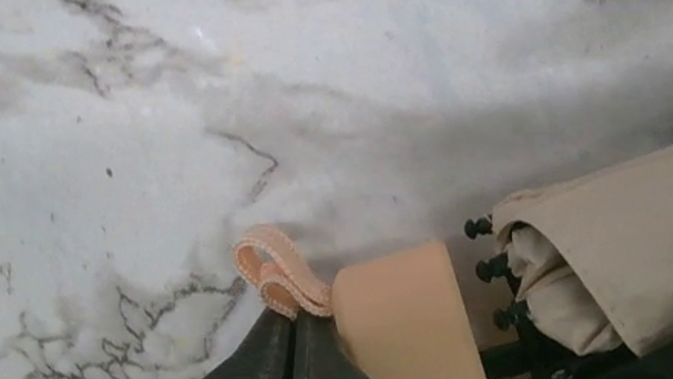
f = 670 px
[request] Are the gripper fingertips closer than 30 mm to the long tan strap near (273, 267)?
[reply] Yes
